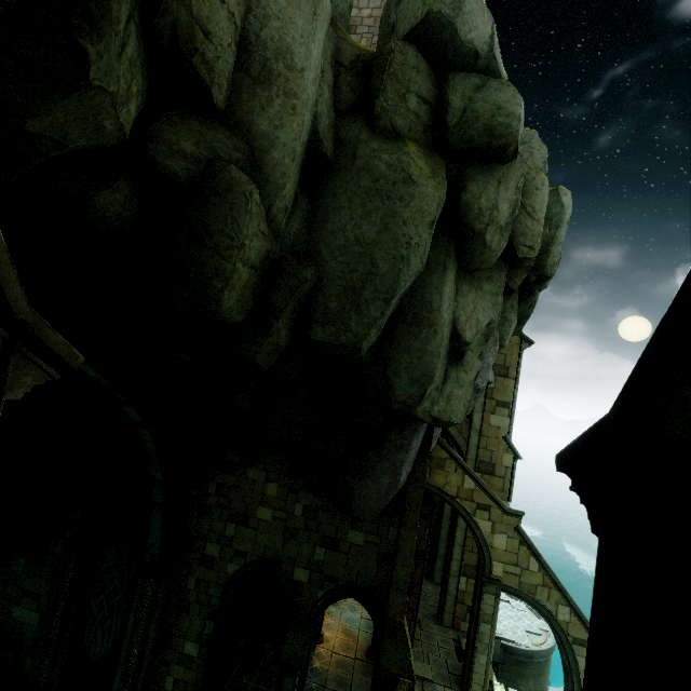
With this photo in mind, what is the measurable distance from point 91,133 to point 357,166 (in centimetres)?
536

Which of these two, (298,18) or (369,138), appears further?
(369,138)

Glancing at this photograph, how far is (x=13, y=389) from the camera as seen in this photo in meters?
3.33

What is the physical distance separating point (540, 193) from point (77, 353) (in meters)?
11.8

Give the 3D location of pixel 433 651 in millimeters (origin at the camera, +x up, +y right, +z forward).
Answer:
(-14175, 4075, 16000)

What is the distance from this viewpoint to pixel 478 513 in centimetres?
1465

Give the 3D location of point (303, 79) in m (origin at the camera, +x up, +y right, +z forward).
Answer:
(5.13, -0.80, 6.66)

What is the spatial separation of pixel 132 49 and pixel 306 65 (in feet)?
11.2

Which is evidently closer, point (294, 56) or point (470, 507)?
point (294, 56)

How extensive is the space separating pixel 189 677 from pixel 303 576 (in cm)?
518

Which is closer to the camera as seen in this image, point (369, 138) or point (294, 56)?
point (294, 56)

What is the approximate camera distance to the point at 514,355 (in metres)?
19.3

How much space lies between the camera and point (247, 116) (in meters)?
6.41

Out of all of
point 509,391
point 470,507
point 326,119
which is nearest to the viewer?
point 326,119

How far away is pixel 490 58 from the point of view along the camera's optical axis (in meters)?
8.50

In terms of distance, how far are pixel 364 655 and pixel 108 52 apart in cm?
2029

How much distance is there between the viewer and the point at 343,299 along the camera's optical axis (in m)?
8.43

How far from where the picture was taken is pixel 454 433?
62.9ft

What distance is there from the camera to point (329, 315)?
842 cm

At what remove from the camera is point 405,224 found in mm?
8133

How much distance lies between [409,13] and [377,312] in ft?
24.8

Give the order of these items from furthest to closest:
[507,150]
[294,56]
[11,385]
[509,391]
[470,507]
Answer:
1. [509,391]
2. [470,507]
3. [507,150]
4. [294,56]
5. [11,385]

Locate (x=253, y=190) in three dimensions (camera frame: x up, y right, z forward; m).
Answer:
(2.71, -1.61, 6.04)
